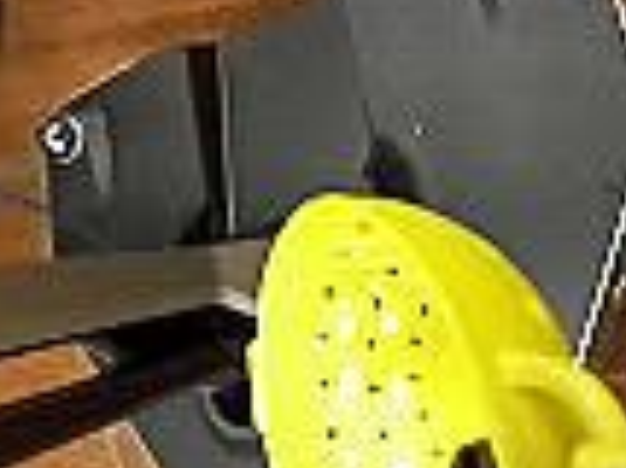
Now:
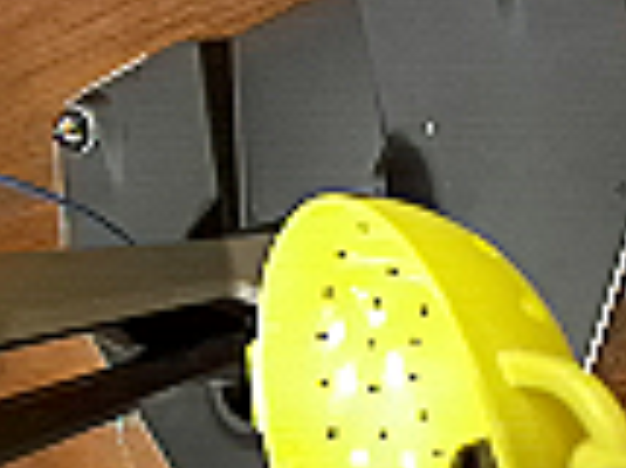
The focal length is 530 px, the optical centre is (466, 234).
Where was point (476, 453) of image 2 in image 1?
on the gripper
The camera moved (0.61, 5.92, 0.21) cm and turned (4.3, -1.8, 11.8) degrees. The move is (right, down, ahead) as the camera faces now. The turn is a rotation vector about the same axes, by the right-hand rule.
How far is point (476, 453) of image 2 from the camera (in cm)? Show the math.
Same point in image 1: it moves with the camera, so can't triangulate
Depth by eye ~ 10.7 cm
